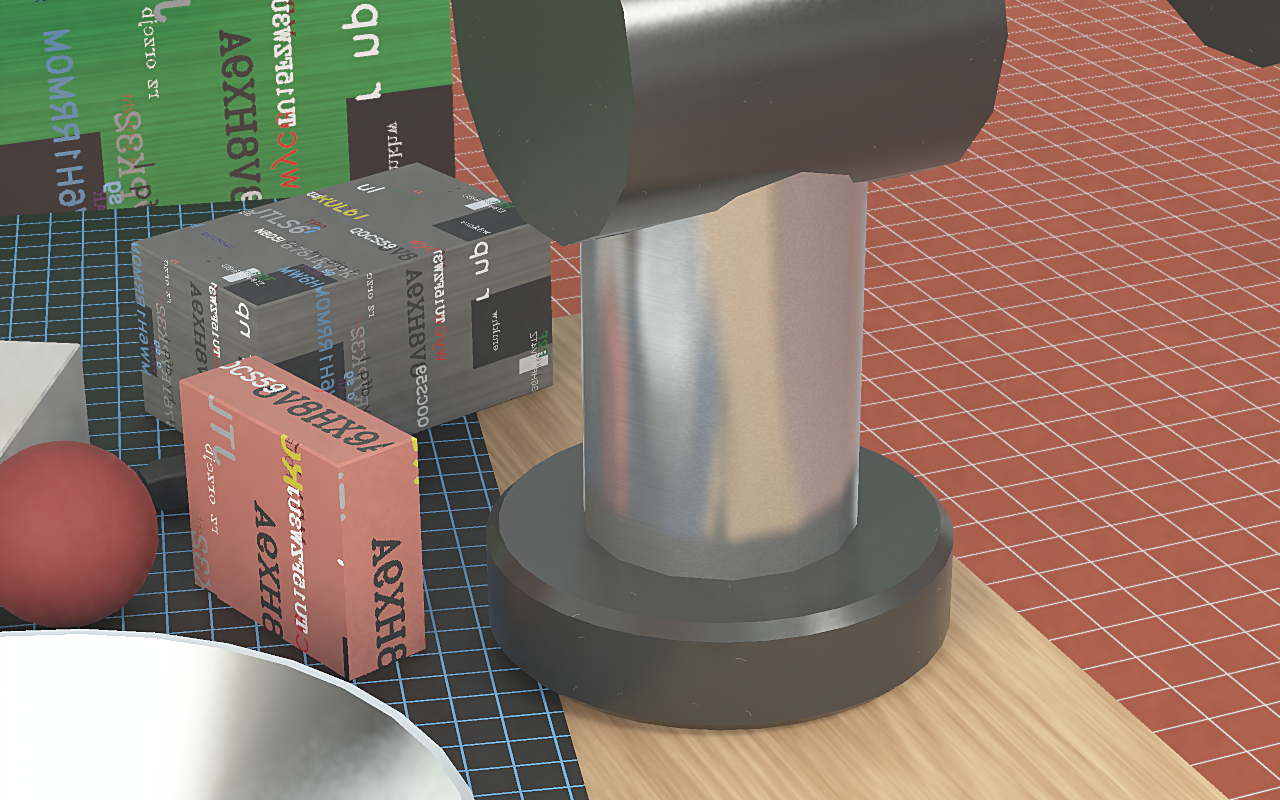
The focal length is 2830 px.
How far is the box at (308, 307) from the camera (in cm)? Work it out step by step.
True size ~ 14.6 cm
Endpoints: (137, 322), (550, 287)
Size in the image = sqrt((550 - 137)**2 + (322 - 287)**2) = 414 px
Distance = focal length * true size / size in the image = 2830 * 14.6 / 414 = 99.8 cm
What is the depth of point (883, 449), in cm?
238.4
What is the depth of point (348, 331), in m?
0.95
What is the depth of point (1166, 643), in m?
2.08
